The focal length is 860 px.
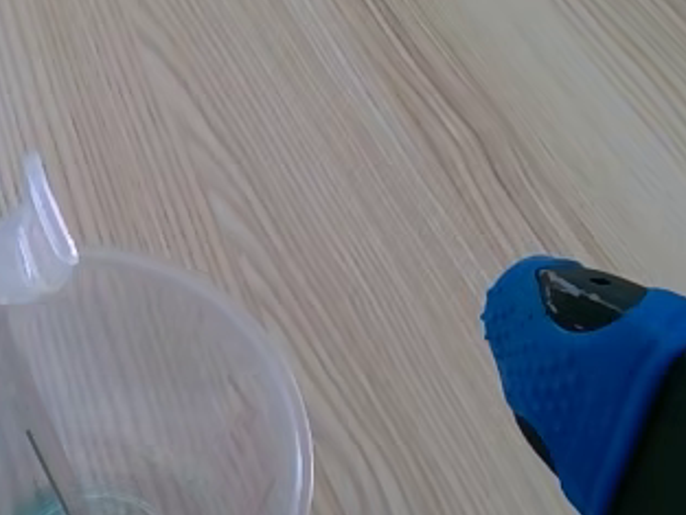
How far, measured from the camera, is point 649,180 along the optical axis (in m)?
0.341

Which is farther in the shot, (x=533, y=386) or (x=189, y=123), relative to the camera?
(x=189, y=123)

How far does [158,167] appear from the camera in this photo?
0.309m

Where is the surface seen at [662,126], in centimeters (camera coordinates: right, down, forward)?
(12.5, -5.2, 35.9)

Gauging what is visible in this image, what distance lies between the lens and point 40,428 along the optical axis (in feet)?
0.809

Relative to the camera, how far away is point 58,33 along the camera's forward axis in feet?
1.114

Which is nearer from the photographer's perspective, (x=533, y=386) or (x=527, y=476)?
(x=533, y=386)

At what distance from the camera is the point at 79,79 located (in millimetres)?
327

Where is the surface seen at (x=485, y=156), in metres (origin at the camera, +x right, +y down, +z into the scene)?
(0.053, -0.038, 0.335)

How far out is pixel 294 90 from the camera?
0.341 metres

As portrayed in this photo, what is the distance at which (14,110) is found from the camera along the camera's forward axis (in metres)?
0.313

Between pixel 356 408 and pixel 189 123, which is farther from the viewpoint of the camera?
pixel 189 123

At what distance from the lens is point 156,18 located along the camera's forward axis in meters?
0.353

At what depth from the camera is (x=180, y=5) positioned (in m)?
0.359

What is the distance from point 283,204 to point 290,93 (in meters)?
0.055

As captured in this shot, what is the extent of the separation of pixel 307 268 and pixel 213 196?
0.044m

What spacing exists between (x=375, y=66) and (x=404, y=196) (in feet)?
0.217

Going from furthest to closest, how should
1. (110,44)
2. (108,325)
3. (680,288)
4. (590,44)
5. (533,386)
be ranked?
(590,44)
(110,44)
(680,288)
(108,325)
(533,386)

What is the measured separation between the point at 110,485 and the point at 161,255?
0.082 metres

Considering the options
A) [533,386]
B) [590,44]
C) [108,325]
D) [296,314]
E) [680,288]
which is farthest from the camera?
[590,44]

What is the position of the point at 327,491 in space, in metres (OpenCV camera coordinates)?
(-0.005, 0.069, 0.253)

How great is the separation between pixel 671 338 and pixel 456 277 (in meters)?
0.215

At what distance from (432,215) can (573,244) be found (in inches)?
1.98
